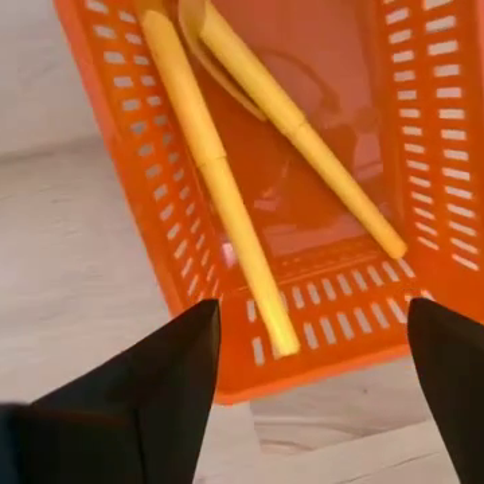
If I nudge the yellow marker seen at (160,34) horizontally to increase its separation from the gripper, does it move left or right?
Left
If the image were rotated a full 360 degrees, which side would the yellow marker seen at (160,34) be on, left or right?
Left
